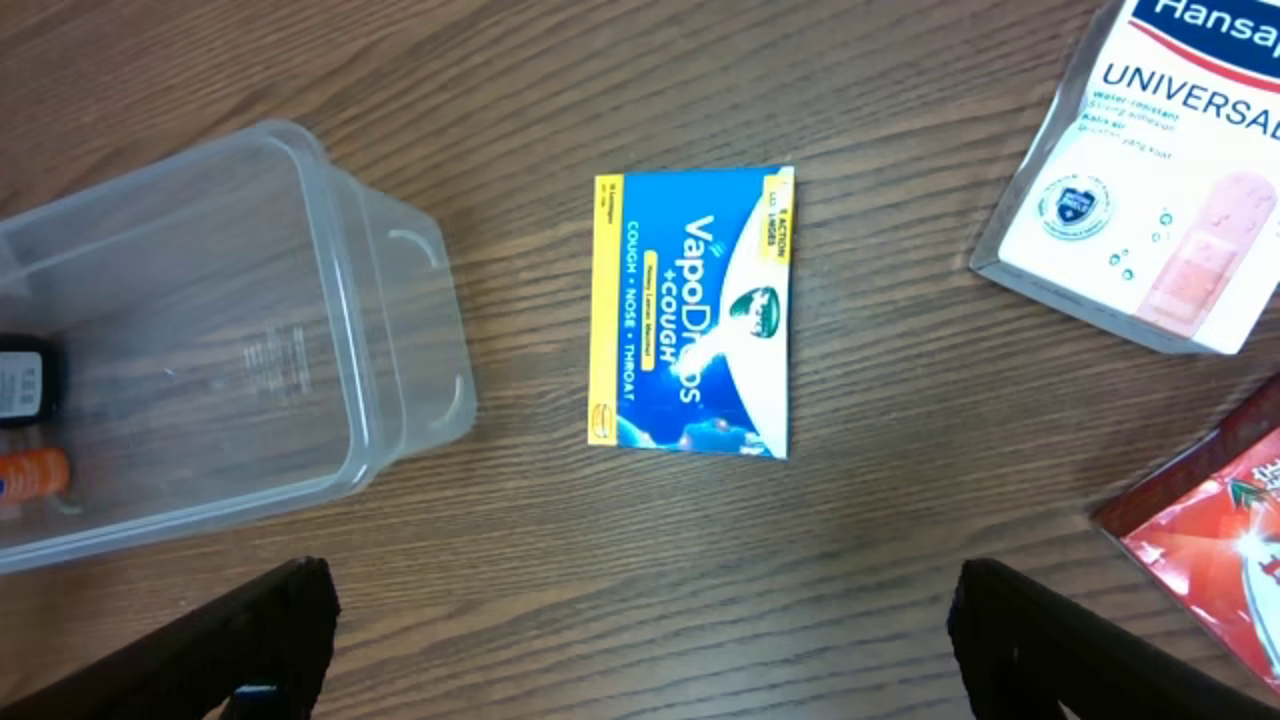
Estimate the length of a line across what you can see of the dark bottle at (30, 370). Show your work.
Actual size ≈ 4.9 cm
Edges: (30, 423), (31, 337)
Size in pixels = √((31 − 30)² + (423 − 337)²) = 86 px
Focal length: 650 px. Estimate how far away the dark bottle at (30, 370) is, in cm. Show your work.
Distance = focal length × actual size / size in pixels = 650 × 4.9 / 86 = 37.0 cm
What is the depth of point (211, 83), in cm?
35.2
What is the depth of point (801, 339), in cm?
27.3
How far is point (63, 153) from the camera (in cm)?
37.9
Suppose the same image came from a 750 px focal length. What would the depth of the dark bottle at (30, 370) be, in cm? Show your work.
Distance = focal length × actual size / size in pixels = 750 × 4.9 / 86 = 42.7 cm
